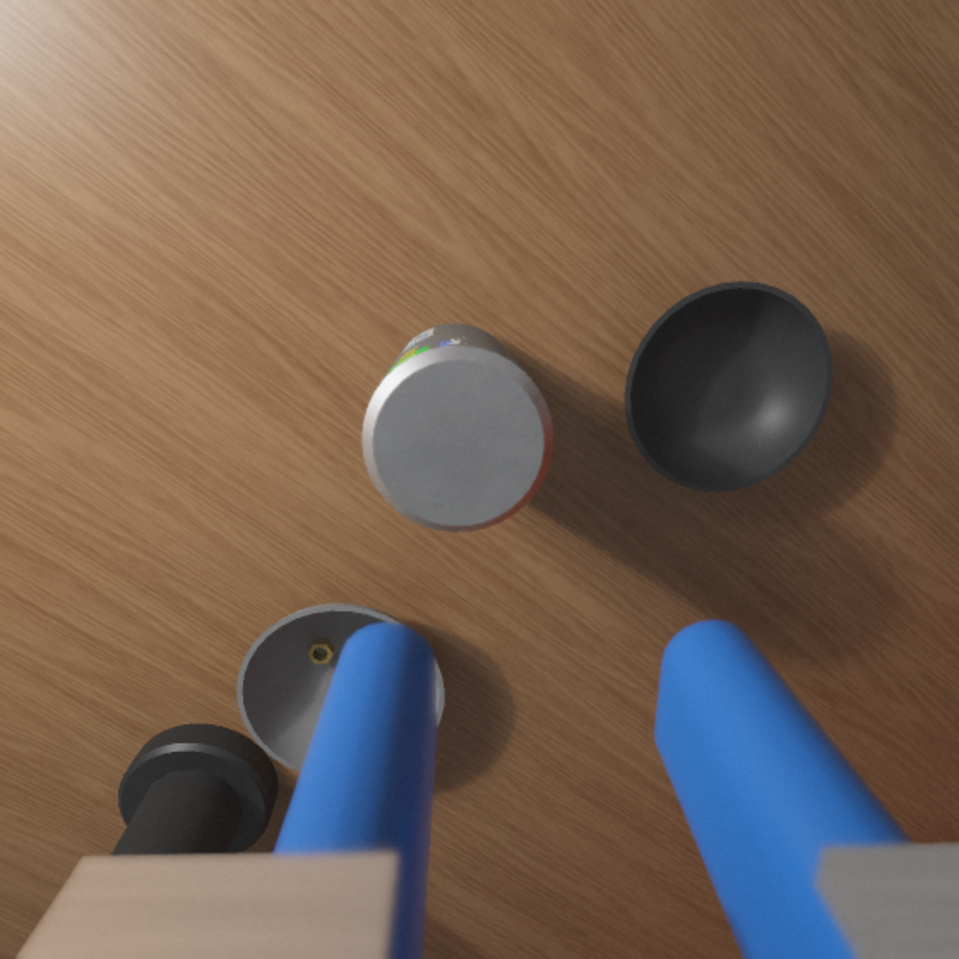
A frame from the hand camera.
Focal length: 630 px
The can at (x=458, y=432) is positioned to the gripper's left.
To center on the nut at (x=317, y=656), the arm must translate left.
Measured sideways from the fingers, the position of the bowl at (x=728, y=386) is 12.8 cm right.
For the jaws to reach the point at (x=785, y=64), they need to travel 13.8 cm right, 14.5 cm up and 26.6 cm forward.
I need to move sideways to line up with the bowl at (x=293, y=679), and the move is 11.3 cm left.
For alignment with the point at (x=735, y=237), the direction of travel is right.
